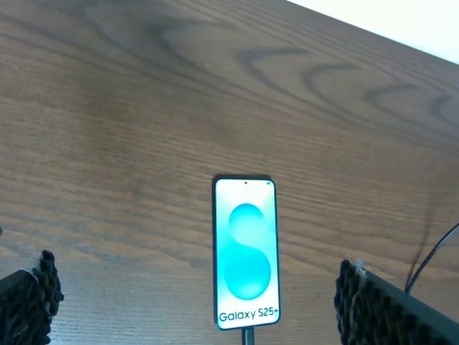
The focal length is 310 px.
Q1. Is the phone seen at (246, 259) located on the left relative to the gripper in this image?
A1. Nope

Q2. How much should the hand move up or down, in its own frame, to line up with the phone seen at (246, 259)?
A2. 15.9 centimetres down

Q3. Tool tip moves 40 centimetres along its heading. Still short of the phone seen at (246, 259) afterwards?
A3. Nope

